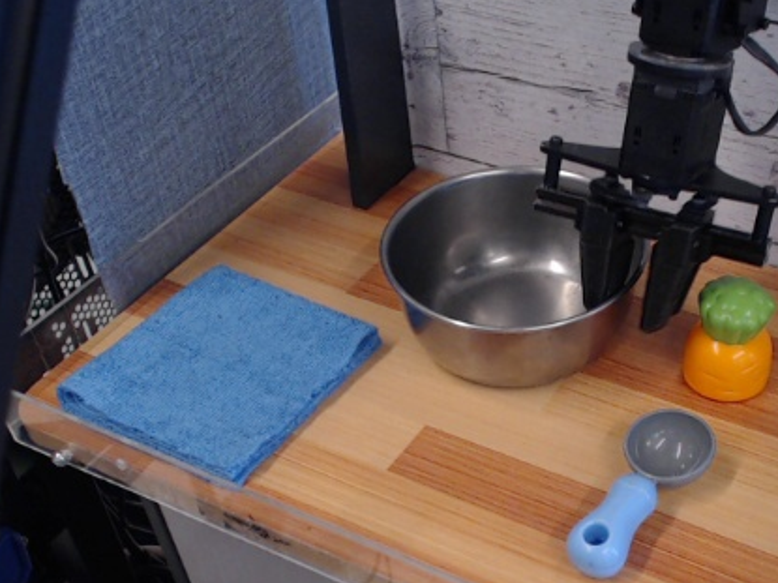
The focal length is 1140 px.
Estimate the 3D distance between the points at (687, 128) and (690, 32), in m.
0.035
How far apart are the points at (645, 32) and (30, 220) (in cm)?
30.7
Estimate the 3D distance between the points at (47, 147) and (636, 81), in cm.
30.3
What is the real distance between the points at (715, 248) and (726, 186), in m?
0.025
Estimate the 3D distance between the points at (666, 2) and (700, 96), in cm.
3.6
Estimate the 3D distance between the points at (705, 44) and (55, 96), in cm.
30.1
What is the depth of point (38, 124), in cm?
17.5
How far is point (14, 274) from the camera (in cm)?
17.9
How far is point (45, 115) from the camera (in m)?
0.176
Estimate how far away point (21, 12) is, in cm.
16.7
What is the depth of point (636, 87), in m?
0.444
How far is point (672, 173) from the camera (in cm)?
45.2
